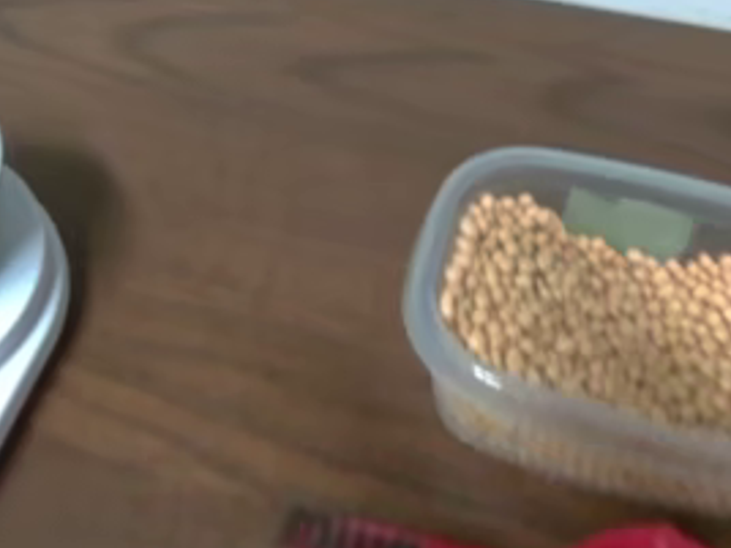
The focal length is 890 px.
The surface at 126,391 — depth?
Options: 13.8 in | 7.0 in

13.8 in

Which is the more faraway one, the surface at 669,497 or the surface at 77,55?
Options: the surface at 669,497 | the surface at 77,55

the surface at 77,55

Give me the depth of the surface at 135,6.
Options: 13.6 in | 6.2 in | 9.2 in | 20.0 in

20.0 in

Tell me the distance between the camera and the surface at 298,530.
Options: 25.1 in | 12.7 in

12.7 in

